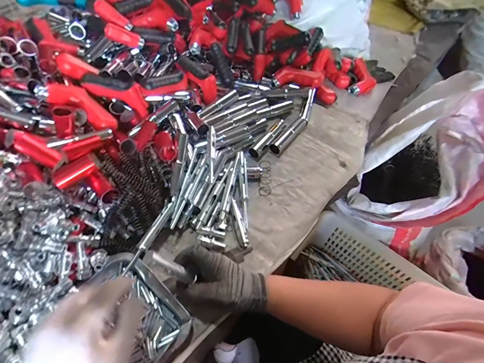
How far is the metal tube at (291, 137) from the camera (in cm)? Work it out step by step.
Endpoints: (304, 118), (272, 153)
Real span ≈ 11.0 cm
Span in the image = sqrt((304 - 272)^2 + (153 - 118)^2) = 47 px
Focal length ≈ 260 px
Depth = focal length * real span / span in the image = 260 * 11.0 / 47 = 60.9 cm
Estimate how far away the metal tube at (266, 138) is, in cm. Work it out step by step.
Endpoints: (283, 119), (251, 156)
Real span ≈ 11.3 cm
Span in the image = sqrt((283 - 251)^2 + (156 - 119)^2) = 49 px
Depth = focal length * real span / span in the image = 260 * 11.3 / 49 = 60.0 cm
